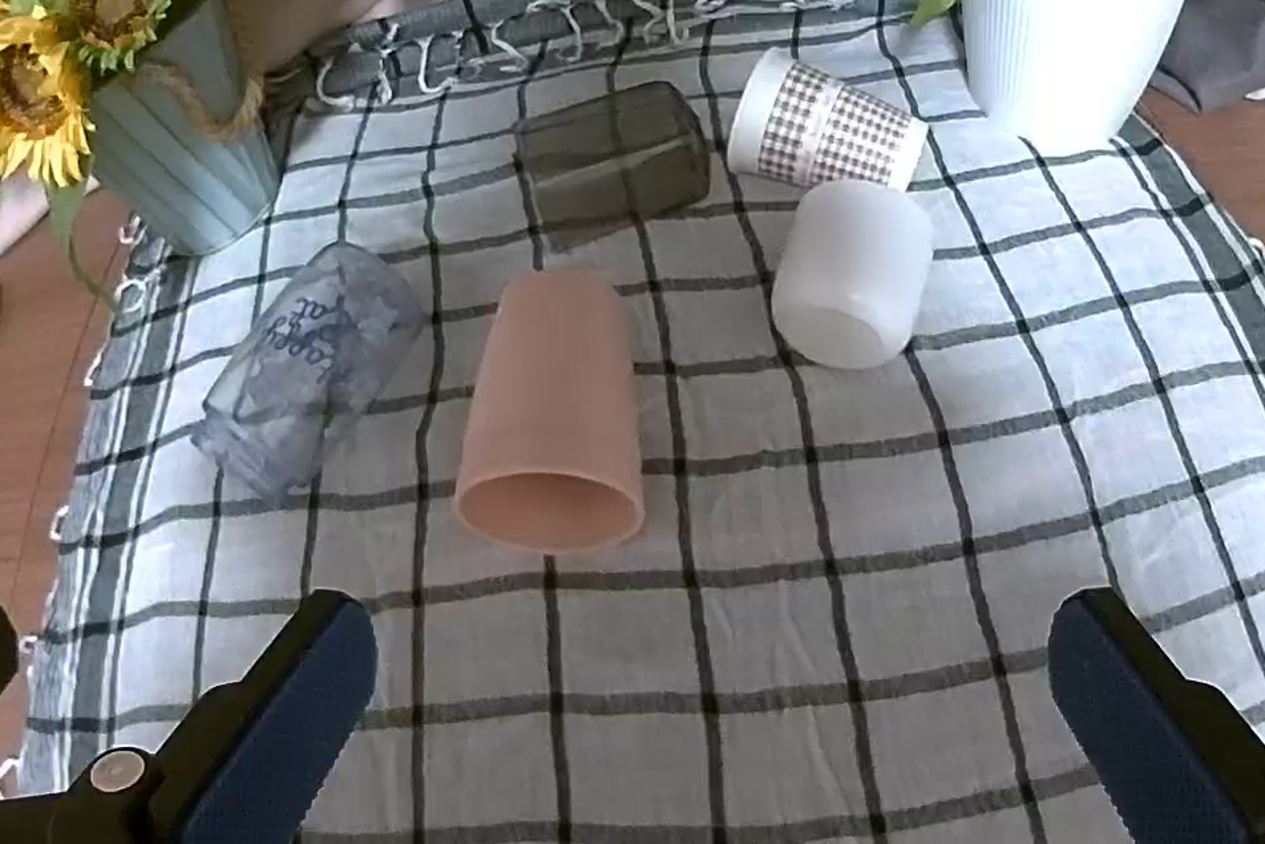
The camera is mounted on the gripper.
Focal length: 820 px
**Question:** Seen in the photo, is the patterned paper cup at (804, 128) positioned left or right of the white planter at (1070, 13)? Answer in JSON.
**Answer:** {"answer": "left"}

**Question:** Is the pink cup at (576, 403) narrower than 12cm or not? Answer in JSON.
**Answer:** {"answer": true}

**Question:** Based on the image, is the white cup at (856, 259) less than 3cm across? Answer in JSON.
**Answer:** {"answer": false}

**Question:** in the image, relative to the white cup at (856, 259), is the white planter left or right? Answer in JSON.
**Answer:** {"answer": "right"}

**Question:** To put the patterned paper cup at (804, 128) where the pink cup at (576, 403) is, should it go right or left in the photo? Answer in JSON.
**Answer:** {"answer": "left"}

